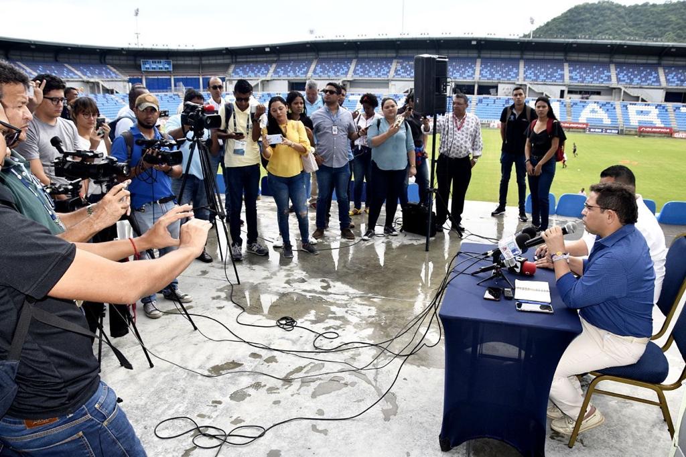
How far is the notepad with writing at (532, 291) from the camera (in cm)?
273.0
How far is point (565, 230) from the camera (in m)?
2.98
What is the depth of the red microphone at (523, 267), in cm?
305.9
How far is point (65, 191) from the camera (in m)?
3.14
